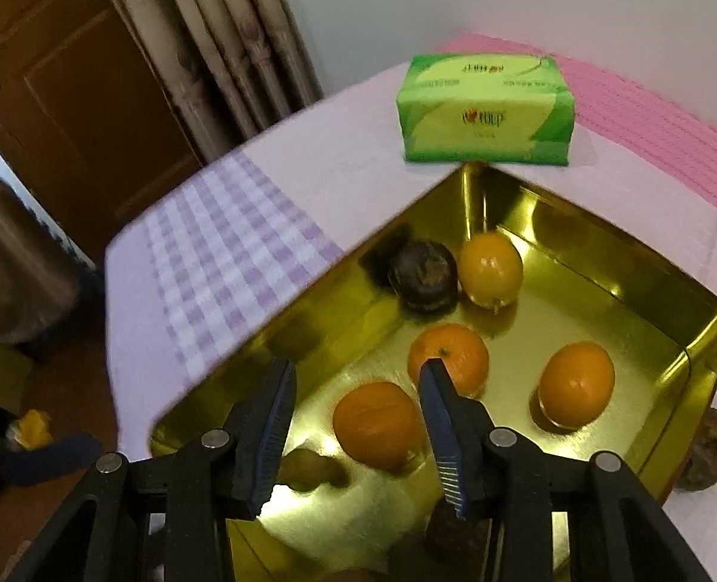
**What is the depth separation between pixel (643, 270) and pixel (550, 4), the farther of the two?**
about 166 mm

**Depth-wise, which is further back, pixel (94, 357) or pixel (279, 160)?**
pixel (94, 357)

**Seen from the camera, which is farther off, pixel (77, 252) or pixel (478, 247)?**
pixel (77, 252)

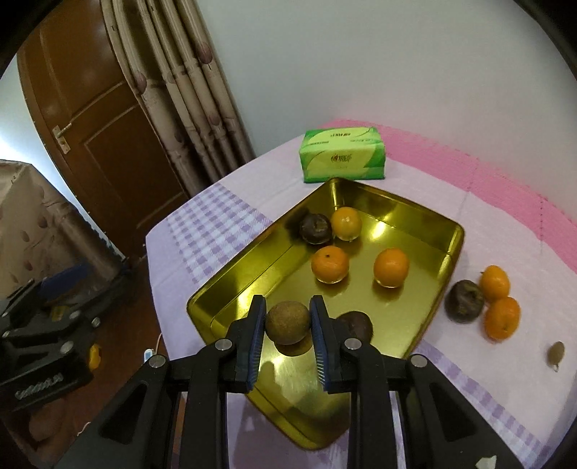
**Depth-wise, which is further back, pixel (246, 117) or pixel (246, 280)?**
pixel (246, 117)

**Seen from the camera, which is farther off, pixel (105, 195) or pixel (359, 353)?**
pixel (105, 195)

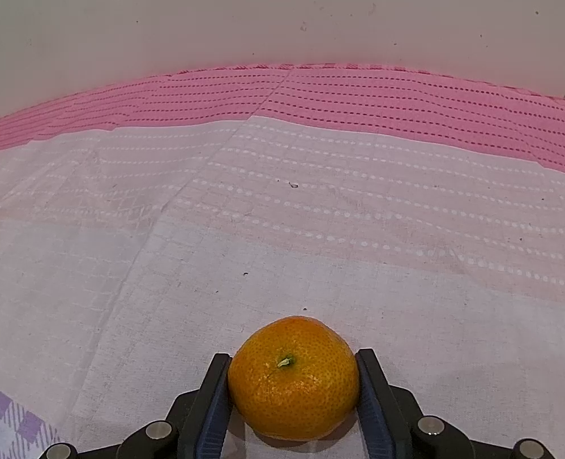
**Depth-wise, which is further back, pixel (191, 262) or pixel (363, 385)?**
pixel (191, 262)

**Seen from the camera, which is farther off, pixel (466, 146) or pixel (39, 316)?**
pixel (466, 146)

